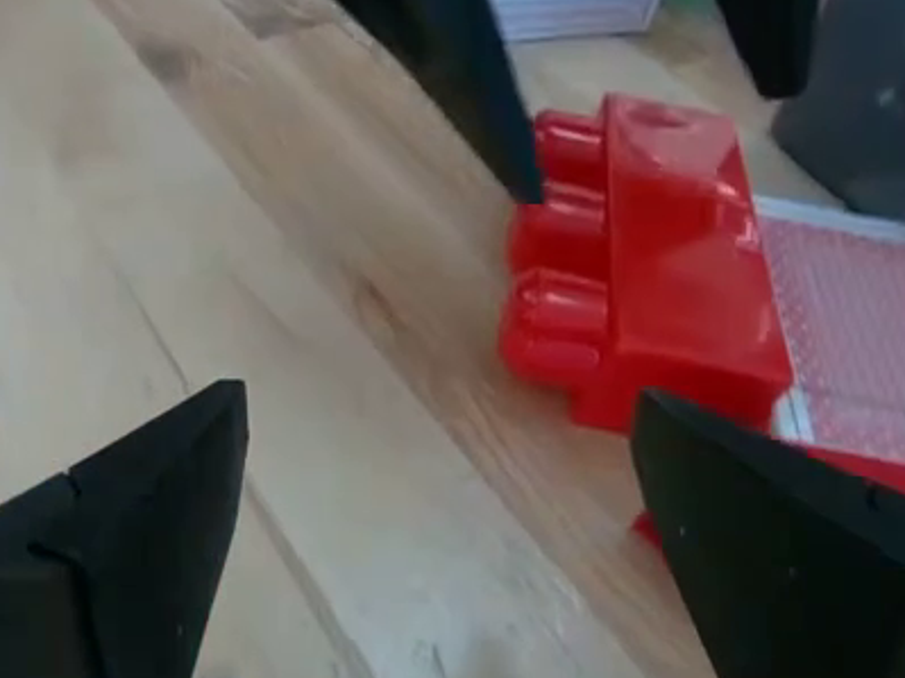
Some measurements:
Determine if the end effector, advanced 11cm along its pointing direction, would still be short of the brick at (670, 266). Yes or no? no
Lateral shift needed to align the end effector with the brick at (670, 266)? 5.8cm right.
